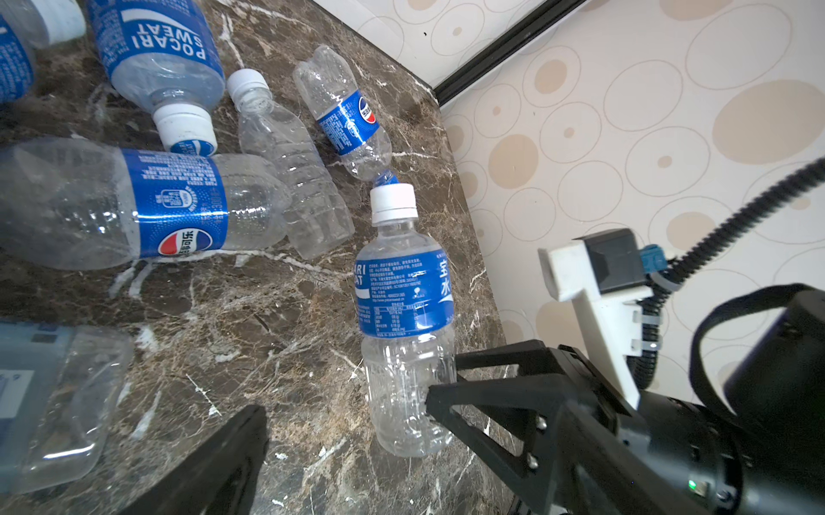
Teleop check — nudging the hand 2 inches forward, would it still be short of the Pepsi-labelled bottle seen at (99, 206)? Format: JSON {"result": true}
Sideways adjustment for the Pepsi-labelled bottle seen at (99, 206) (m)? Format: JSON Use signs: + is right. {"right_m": -0.144}
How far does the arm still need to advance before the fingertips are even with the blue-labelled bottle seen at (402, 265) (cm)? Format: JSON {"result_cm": 8.0}
